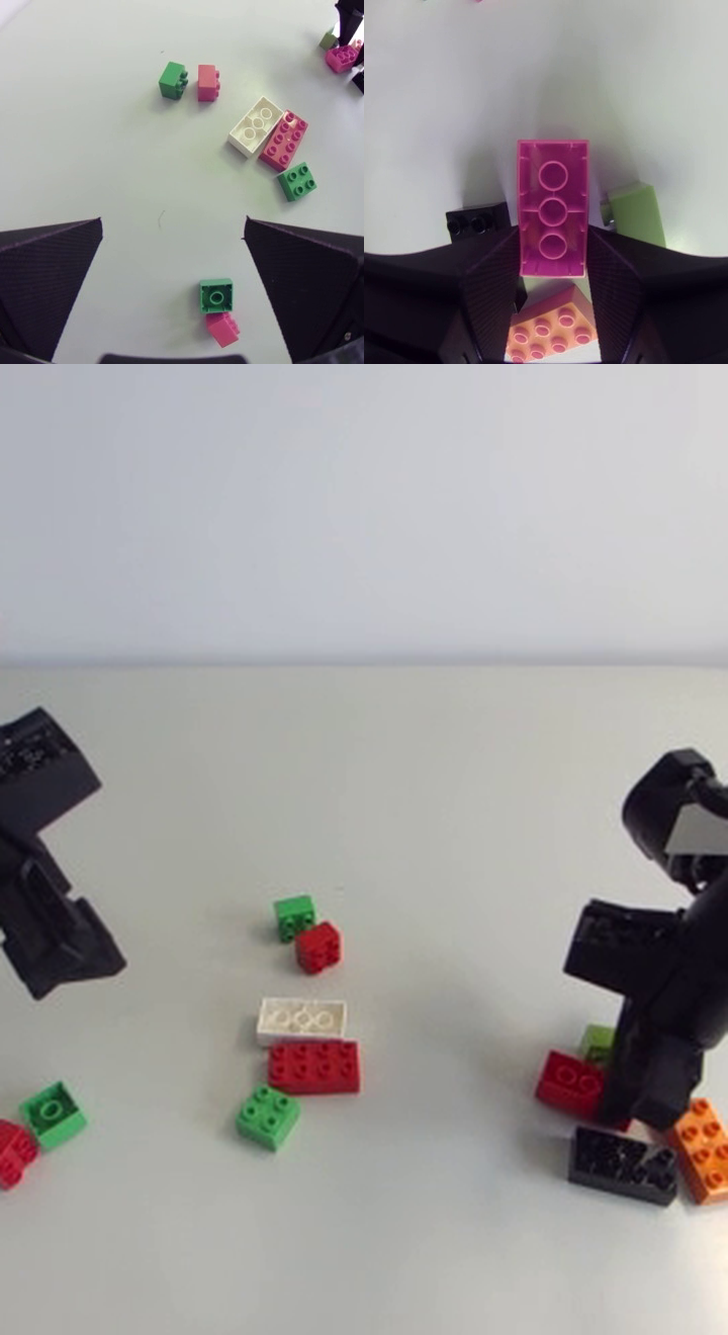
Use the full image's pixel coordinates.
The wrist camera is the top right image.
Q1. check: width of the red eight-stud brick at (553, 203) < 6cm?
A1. Yes

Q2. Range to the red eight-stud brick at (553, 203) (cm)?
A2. 10.3cm from the camera.

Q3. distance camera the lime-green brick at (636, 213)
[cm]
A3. That's 9.6cm.

